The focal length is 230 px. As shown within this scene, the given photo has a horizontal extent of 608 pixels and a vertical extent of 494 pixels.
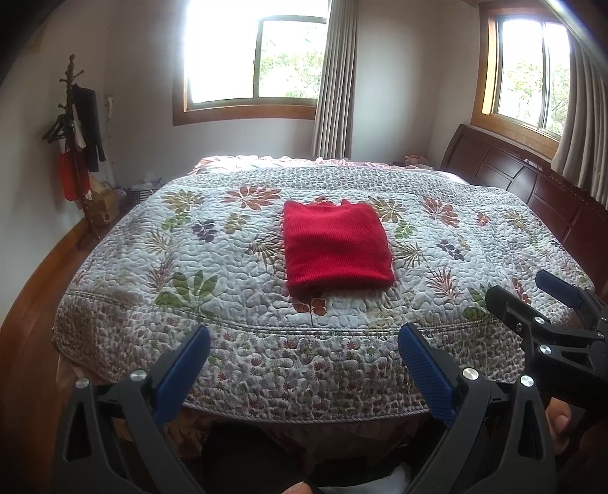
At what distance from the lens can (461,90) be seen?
4.395 ft

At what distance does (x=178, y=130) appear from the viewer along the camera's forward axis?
1852 mm

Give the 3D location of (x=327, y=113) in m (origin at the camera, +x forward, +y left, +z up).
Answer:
(1.769, -0.199, 1.283)

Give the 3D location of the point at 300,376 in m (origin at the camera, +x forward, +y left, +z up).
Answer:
(0.317, 0.007, -0.178)

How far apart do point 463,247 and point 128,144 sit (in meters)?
2.960

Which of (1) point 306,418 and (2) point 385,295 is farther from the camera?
(2) point 385,295

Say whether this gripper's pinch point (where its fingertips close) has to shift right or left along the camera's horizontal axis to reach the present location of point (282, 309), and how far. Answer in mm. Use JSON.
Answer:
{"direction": "left", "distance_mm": 39}

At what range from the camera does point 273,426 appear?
29.2 centimetres

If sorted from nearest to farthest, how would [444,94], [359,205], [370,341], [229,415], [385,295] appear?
[229,415] → [370,341] → [385,295] → [359,205] → [444,94]

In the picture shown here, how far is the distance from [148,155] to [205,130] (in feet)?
2.384

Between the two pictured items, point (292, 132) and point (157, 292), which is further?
point (292, 132)

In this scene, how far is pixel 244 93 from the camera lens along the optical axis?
1.808m

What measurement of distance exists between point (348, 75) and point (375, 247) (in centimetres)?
192.0

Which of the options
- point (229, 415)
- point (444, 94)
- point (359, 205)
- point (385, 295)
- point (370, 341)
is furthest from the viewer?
point (444, 94)

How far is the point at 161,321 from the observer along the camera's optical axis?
321 millimetres

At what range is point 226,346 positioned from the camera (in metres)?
0.330

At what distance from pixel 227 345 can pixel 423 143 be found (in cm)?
258.8

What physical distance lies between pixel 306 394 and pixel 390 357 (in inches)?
5.74

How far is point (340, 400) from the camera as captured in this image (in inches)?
12.07

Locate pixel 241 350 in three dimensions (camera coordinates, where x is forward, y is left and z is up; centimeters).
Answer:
(33.1, 9.8, -14.4)

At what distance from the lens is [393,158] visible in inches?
83.70

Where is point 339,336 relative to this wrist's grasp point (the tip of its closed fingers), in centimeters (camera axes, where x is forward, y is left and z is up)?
(22.4, -5.5, -9.0)

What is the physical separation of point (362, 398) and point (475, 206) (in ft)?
2.598

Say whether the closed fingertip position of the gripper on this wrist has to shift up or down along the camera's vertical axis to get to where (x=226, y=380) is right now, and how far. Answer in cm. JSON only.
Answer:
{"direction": "down", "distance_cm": 14.8}

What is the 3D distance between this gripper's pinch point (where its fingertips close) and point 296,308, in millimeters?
264

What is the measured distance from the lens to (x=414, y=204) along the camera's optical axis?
0.661m
